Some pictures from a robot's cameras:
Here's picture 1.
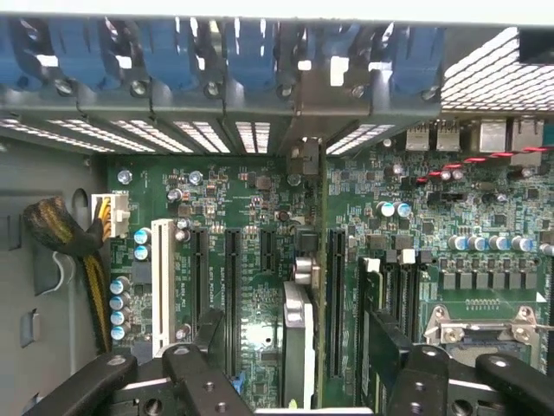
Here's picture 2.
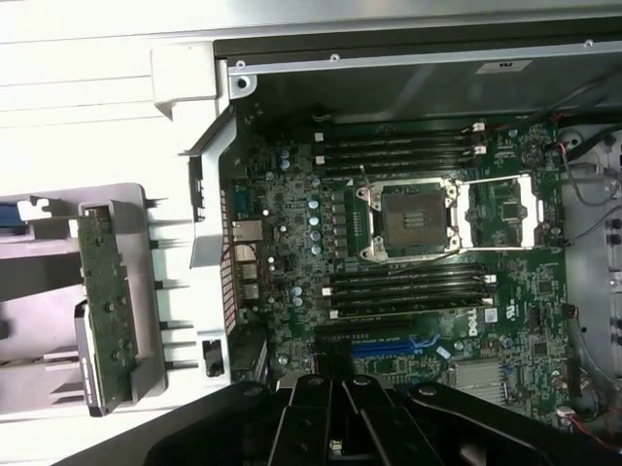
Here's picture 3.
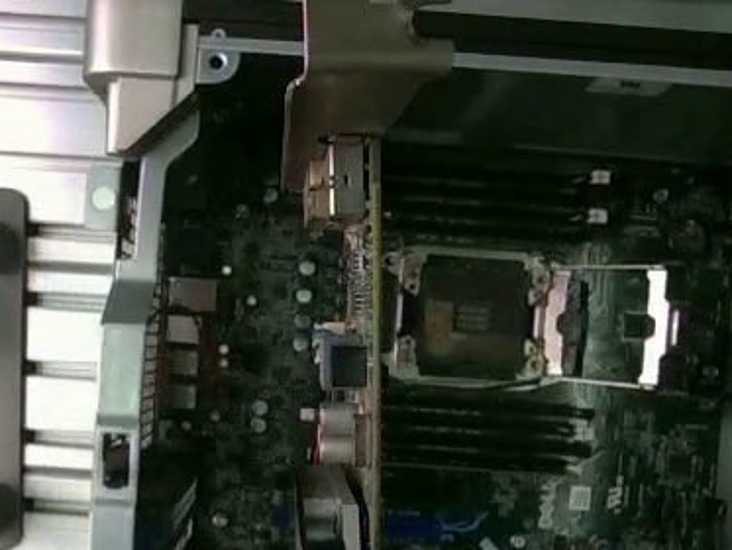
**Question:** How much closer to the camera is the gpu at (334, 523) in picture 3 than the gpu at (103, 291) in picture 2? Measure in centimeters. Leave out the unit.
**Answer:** 16.6

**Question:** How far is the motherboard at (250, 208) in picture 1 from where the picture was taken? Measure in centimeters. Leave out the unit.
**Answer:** 20.7

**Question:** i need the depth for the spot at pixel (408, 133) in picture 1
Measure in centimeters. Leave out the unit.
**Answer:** 19.2

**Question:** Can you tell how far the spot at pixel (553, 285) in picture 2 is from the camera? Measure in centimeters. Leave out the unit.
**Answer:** 36.0

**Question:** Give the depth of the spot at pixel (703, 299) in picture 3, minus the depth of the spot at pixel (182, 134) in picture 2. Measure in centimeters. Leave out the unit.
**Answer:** 23.8

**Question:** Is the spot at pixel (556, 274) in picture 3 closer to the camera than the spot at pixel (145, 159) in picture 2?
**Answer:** No.

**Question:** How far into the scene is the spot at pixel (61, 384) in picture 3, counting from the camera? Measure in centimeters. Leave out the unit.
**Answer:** 42.9

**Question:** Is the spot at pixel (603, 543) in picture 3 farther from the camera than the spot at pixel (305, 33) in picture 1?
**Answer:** Yes.

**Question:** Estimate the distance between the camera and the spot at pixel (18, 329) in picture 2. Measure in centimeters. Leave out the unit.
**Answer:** 36.4

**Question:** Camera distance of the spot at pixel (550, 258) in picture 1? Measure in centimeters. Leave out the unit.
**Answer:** 21.5

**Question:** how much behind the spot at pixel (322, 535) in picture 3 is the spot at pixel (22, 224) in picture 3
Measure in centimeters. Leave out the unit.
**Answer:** 28.8

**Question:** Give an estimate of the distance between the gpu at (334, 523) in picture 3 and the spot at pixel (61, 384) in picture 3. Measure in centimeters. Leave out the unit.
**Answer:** 33.4

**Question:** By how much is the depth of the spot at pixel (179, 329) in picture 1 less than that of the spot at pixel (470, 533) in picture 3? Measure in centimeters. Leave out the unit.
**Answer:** 21.8

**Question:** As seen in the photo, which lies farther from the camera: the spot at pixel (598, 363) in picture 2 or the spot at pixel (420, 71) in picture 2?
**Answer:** spot at pixel (598, 363) in picture 2

